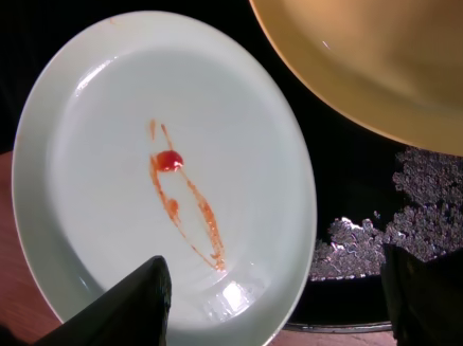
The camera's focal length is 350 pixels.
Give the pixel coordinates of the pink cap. There isn't a pink cap in this view.
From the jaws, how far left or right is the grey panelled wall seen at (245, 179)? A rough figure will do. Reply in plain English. There isn't a grey panelled wall in this view.
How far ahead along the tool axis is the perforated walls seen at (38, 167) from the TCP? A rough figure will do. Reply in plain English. I can't tell, because I don't see any perforated walls.
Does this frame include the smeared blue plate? Yes.
